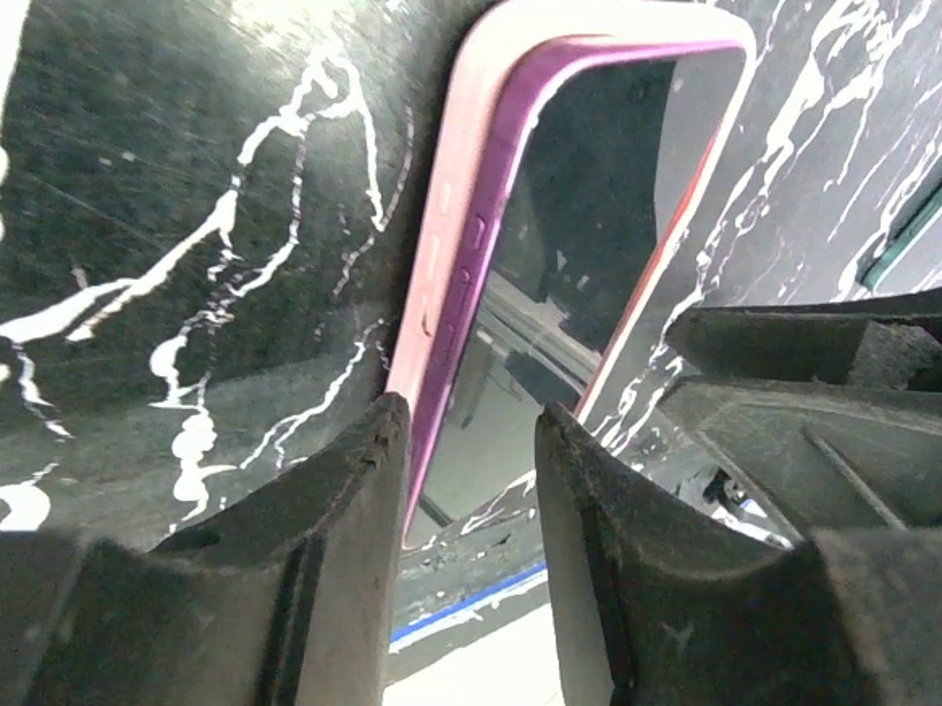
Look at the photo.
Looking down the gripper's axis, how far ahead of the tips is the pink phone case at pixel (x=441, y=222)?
Estimated 2.0cm.

